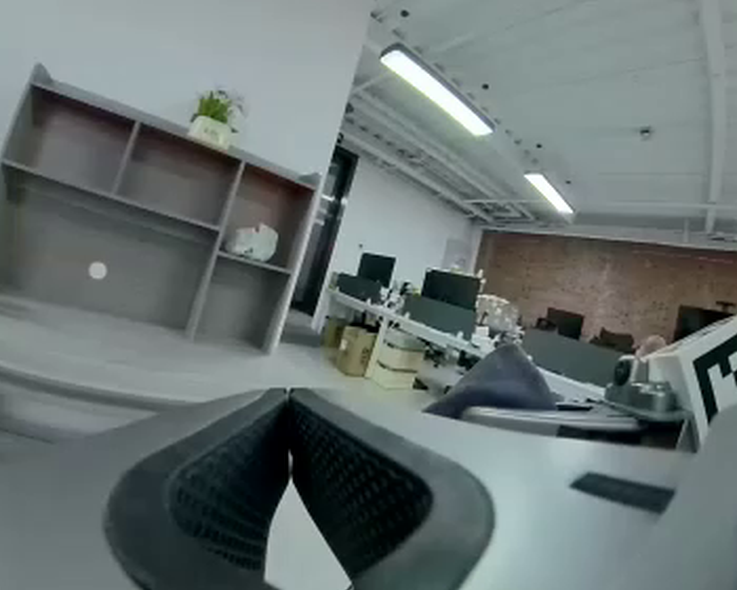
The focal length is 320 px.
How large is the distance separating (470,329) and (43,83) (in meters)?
2.892

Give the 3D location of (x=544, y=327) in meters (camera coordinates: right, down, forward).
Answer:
(2.430, 0.498, 4.387)

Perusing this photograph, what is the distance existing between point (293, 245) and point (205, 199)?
12.58 inches

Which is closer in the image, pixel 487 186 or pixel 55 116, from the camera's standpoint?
pixel 55 116

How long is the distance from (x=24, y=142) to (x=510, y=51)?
2.759 m

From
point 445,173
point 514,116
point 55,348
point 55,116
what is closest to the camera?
point 55,348

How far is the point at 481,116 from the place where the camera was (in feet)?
7.460

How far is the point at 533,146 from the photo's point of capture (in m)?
3.088

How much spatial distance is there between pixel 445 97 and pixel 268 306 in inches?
79.25

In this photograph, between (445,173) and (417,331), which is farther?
(445,173)

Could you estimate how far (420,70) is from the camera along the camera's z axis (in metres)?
1.790

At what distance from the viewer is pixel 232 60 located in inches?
30.63

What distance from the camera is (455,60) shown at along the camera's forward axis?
6.896ft

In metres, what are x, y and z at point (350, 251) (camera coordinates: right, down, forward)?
(-0.218, -0.540, 4.010)

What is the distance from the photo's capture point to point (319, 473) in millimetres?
99

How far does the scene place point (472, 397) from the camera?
0.210m

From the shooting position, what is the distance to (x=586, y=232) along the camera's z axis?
14.365 ft

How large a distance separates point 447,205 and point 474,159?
1322mm

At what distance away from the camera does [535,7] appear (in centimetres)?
142.3

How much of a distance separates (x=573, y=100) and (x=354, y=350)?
3.099 m

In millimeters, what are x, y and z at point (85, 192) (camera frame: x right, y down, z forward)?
(-765, -257, 616)

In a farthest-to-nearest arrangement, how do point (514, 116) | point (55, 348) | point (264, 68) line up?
point (514, 116) → point (264, 68) → point (55, 348)

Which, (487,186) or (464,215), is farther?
(464,215)
